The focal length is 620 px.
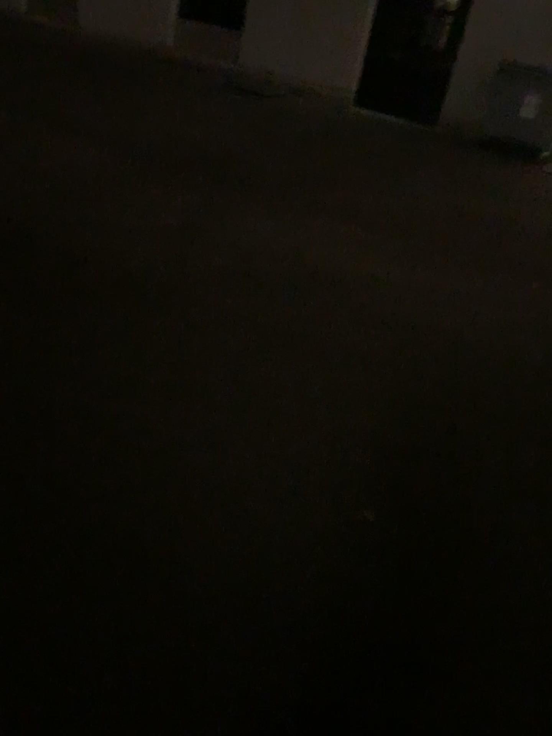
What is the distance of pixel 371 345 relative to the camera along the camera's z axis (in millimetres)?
3309

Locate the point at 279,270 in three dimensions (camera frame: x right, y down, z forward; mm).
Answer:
(26, -597, 4090)

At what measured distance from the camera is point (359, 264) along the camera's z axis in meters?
4.41

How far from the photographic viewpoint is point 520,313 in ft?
13.3

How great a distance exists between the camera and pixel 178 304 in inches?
134

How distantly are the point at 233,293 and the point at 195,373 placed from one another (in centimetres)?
98

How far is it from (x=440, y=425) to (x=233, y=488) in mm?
1043

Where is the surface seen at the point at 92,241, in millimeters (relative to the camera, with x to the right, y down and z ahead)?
(-1195, -774, 4016)

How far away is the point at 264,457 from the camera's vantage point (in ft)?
7.63

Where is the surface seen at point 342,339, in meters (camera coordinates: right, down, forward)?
(0.36, -0.11, 3.32)

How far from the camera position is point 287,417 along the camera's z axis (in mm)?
2590

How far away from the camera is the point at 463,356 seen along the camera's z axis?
3.34 m

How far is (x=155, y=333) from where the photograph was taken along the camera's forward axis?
3.08m

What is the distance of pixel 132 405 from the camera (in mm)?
2506
